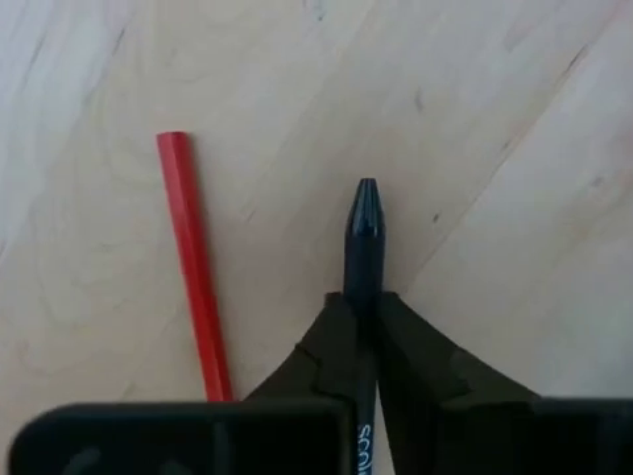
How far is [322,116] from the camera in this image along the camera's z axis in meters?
0.104

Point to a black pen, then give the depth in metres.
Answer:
(361,238), 0.101 metres

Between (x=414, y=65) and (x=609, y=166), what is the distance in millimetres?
53

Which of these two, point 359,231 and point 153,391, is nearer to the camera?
point 359,231

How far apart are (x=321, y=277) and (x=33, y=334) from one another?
0.084m

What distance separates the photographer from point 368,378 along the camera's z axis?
97mm

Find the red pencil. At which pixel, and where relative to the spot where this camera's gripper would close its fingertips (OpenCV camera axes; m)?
(194,264), offset (-0.044, -0.013, 0.000)

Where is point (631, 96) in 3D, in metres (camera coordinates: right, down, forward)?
(0.074, -0.033, 0.097)

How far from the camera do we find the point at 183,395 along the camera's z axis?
12.2cm

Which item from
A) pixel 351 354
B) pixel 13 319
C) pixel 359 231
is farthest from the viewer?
pixel 13 319

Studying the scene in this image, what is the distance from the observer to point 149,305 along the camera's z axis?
117mm

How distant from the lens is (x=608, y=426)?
0.035m

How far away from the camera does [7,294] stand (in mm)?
120

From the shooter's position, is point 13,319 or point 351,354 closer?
point 351,354

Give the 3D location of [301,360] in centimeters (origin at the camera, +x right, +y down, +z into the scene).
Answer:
(-0.2, 2.0, 7.0)

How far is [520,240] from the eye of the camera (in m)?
0.106

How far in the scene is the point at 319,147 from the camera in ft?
0.346

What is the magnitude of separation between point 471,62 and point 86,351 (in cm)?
12.7

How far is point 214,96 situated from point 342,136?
0.107 feet
